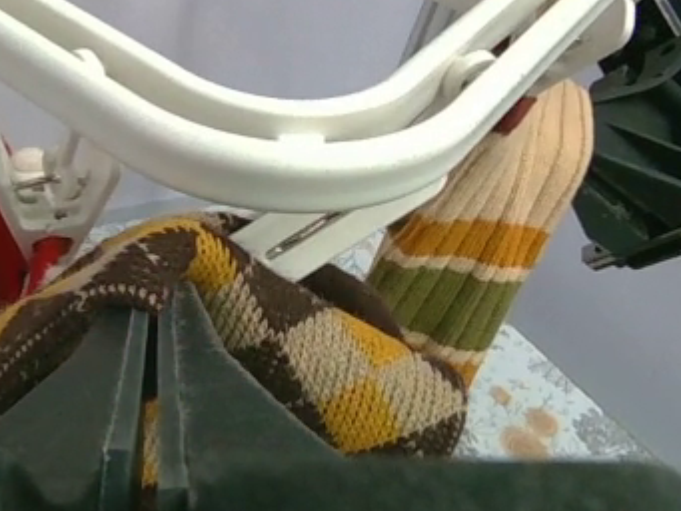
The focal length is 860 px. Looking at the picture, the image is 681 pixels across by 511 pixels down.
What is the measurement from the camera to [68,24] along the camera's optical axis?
14.4 cm

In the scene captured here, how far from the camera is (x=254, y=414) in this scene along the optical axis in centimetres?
8.8

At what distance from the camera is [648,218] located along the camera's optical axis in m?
0.387

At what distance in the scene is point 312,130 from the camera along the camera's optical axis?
0.142m

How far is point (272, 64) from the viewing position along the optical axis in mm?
862

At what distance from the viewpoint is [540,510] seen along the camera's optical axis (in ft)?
0.117

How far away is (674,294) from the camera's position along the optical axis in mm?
837

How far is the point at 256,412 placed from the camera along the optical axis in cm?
8.9

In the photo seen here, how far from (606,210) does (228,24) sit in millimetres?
497

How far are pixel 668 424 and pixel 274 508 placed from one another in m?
0.865

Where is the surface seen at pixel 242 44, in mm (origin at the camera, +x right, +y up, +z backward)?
(-95, 203, -815)

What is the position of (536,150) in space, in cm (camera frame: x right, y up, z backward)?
(6.9, 3.9, -33.2)

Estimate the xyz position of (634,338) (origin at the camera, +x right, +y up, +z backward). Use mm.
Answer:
(264, -74, -870)

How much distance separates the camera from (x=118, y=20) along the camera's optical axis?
0.703 metres

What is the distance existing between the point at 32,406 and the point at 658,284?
81.9 centimetres
